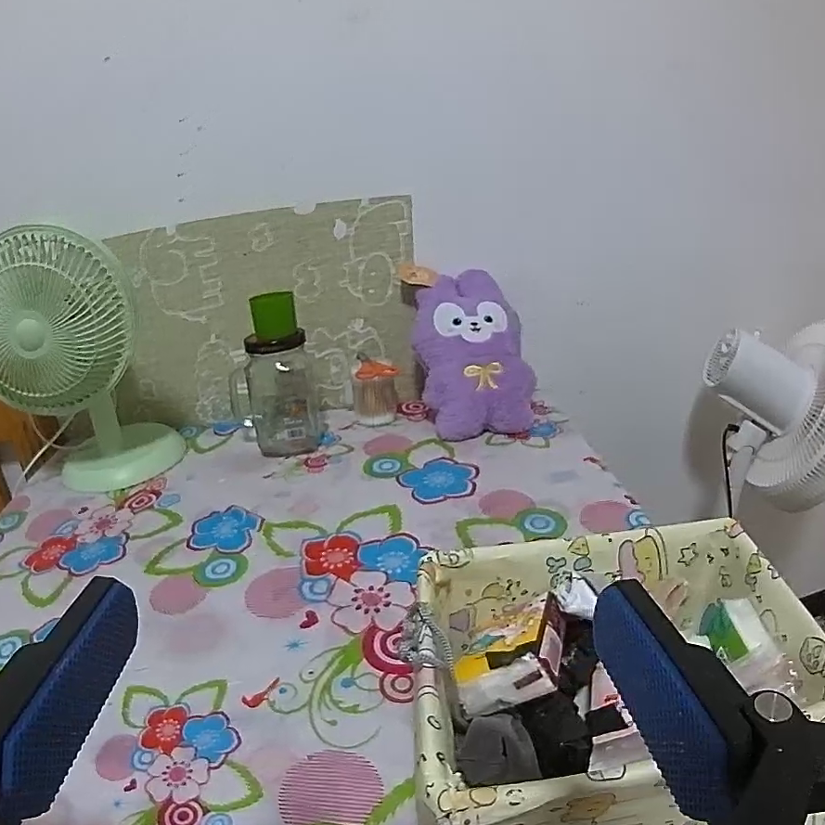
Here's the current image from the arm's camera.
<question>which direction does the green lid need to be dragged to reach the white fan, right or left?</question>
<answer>right</answer>
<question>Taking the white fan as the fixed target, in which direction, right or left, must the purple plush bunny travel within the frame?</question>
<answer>right</answer>
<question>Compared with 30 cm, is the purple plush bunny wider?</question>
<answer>no</answer>
